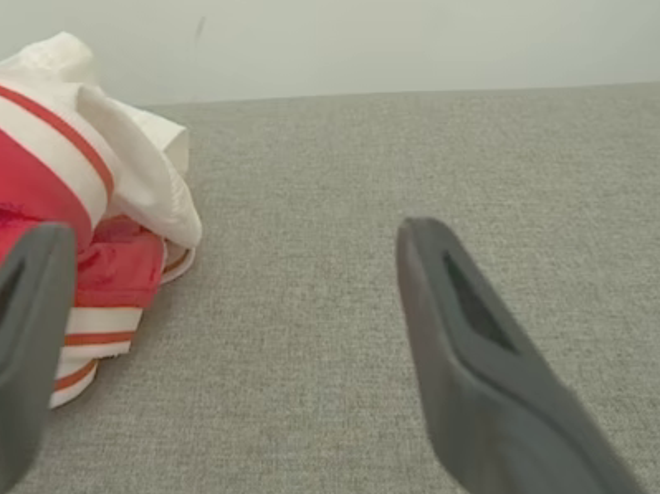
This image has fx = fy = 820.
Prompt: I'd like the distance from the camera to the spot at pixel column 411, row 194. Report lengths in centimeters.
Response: Maybe 35.4 cm.

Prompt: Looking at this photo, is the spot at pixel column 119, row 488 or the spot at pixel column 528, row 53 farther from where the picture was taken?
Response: Probably the spot at pixel column 528, row 53.

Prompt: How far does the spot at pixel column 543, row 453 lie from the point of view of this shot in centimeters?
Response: Close to 7.7 cm.

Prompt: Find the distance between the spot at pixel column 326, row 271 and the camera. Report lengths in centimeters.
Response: About 30.5 cm from the camera.

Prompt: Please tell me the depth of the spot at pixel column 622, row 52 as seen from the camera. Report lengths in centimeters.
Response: About 62.8 cm from the camera.

